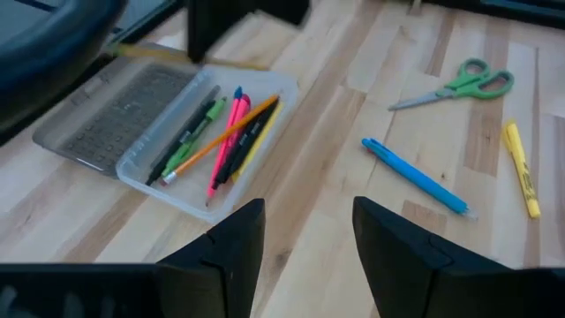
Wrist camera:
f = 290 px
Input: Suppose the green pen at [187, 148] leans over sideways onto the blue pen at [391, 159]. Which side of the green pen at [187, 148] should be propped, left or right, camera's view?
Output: Right.
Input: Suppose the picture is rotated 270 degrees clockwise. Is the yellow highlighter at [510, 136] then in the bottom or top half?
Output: Top.
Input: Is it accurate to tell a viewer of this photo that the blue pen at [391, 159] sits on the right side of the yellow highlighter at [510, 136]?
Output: No.
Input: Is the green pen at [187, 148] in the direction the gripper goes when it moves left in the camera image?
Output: Yes.
